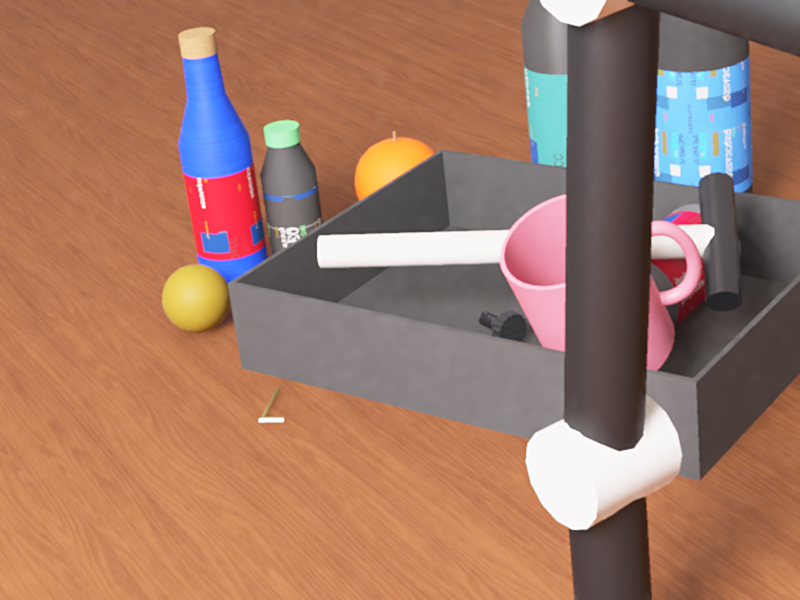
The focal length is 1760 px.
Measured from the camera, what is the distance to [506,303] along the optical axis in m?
1.45

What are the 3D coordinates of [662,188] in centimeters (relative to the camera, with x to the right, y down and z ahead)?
(21.7, -9.2, 145.4)

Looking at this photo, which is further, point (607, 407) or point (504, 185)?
point (504, 185)

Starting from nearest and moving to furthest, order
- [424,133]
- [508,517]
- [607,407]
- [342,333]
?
[607,407] < [508,517] < [342,333] < [424,133]

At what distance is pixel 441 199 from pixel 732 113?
0.28 metres

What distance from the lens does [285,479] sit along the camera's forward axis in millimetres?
1235

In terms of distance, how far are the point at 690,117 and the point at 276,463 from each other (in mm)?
475

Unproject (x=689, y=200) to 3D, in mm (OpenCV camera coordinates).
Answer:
(238, -82, 1444)

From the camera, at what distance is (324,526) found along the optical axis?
117.5cm

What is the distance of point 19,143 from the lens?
1.95 meters

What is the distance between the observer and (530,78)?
1518 mm

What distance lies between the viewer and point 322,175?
5.778 ft

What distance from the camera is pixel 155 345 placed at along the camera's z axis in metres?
1.45

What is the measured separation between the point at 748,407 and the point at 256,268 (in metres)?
0.40

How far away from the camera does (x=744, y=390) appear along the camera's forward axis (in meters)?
1.21

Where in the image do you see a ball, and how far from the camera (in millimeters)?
[196,298], 1430 millimeters

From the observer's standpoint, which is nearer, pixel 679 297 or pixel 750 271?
pixel 679 297

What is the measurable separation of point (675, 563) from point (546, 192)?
505 mm
